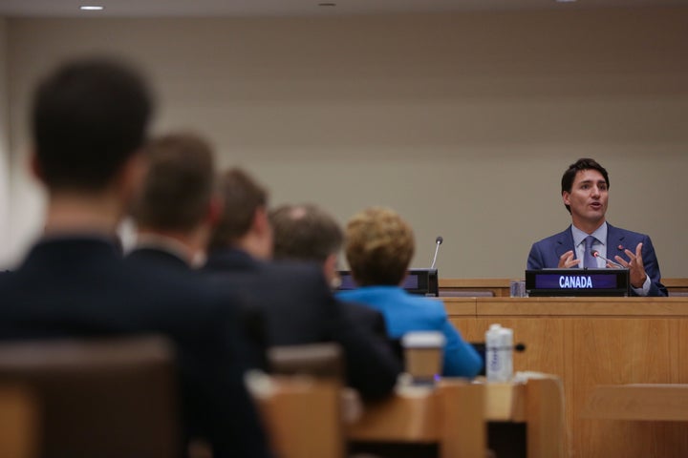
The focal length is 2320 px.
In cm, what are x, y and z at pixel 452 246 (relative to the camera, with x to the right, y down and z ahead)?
(86, 14, 1848)

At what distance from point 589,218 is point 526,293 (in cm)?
164

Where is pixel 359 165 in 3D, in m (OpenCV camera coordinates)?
(0.13, -0.51, 18.75)

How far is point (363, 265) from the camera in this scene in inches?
276

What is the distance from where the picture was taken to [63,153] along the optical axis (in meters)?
2.99

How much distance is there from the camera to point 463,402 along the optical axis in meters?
5.32

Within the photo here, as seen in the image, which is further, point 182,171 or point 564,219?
point 564,219

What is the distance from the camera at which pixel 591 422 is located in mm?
10625

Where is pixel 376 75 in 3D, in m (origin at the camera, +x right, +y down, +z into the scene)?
(0.27, -1.24, 18.72)

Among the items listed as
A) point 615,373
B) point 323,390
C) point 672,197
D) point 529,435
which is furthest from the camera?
point 672,197

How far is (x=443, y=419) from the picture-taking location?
537 centimetres

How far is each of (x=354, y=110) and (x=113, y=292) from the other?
1598cm

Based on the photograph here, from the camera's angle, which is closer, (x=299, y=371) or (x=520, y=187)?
(x=299, y=371)

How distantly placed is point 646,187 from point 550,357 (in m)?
7.72

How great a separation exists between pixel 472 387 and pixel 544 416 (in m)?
2.01

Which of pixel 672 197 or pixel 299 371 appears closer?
pixel 299 371

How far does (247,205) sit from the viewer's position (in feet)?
17.3

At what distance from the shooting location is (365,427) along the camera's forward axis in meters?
5.34

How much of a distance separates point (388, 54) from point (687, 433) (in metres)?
8.51

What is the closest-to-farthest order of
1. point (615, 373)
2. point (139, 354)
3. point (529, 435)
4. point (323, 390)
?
point (139, 354), point (323, 390), point (529, 435), point (615, 373)

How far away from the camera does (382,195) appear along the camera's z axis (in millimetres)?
18687

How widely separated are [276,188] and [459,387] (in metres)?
13.6

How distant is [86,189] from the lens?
9.89 ft
